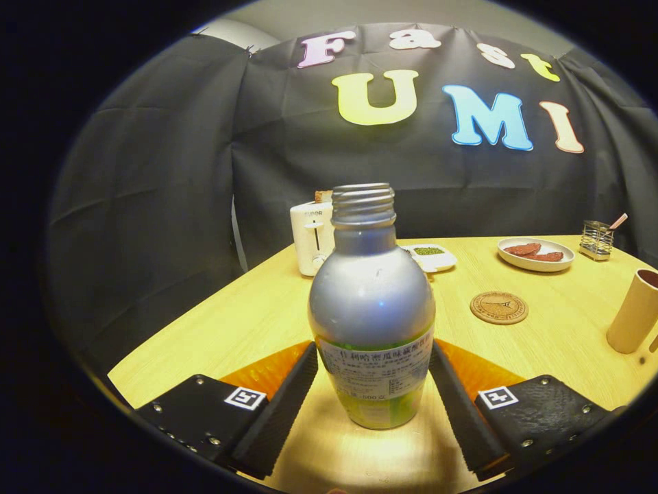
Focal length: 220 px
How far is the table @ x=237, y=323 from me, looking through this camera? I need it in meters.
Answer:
0.323 meters
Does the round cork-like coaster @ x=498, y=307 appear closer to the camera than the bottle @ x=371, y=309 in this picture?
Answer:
no
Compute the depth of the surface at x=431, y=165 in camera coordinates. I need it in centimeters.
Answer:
61.2 centimeters
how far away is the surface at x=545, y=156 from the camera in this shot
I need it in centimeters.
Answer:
45.9 centimeters
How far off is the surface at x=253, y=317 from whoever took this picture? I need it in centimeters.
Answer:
33.6 centimeters
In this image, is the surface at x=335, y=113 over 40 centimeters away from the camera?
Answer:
yes
